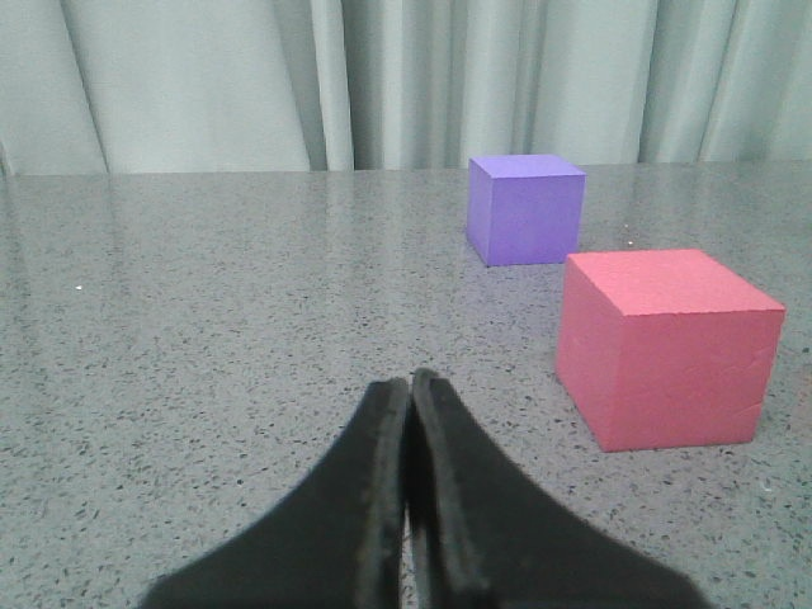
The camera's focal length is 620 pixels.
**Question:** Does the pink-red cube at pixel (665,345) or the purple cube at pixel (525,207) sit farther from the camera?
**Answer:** The purple cube.

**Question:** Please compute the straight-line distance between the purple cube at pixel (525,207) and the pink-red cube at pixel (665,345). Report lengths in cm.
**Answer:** 18.5 cm.

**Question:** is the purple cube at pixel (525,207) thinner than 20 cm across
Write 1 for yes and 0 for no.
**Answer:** 1

